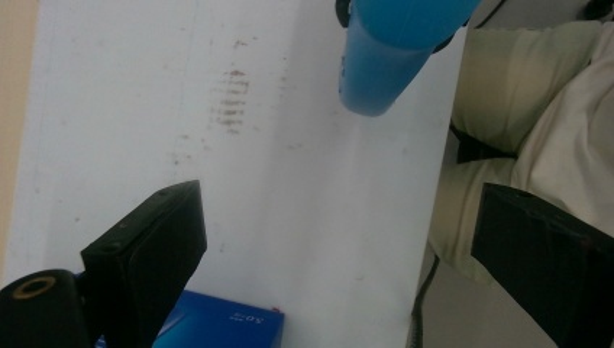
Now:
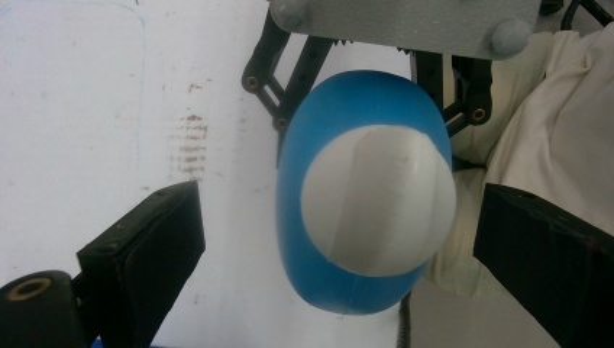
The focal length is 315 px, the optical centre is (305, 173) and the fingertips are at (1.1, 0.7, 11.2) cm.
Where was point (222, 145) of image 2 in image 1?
[261, 101]
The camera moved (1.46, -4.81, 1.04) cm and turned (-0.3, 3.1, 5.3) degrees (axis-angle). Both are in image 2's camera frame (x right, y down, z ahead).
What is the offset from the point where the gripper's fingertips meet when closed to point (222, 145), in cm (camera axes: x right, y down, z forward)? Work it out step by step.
In image 1: (261, 101)
Lens distortion: small
With the camera's turn undone = (261, 101) rotated by (0.3, -3.1, -5.3) degrees = (237, 104)
Shift in y = 104 - 145 = -41 px
Pixels from centre = 104 - 173 = -69 px
Depth = (focal length * move down - pixels from centre * move ahead) / shift = (315 * (-4.81) - (-69) * 1.04) / (-41) = (-1515.15 - (-71.76)) / (-41) = -1443.39 / (-41) = 35.2 cm
Right of the camera = (x - centre x) * depth / focal length = (222 - 305) * 35.2 / 315 = -9.3 cm
Down from the camera = (y - centre y) * depth / focal length = (145 - 173) * 35.2 / 315 = -3.1 cm
From the fingertips = (right, down, depth) - fingertips = (-9.3, -3.1, 35.2) - (1.1, 0.7, 11.2) = (-10.4, -3.8, 24.0) cm
Would the fingertips close on that exact spot? no
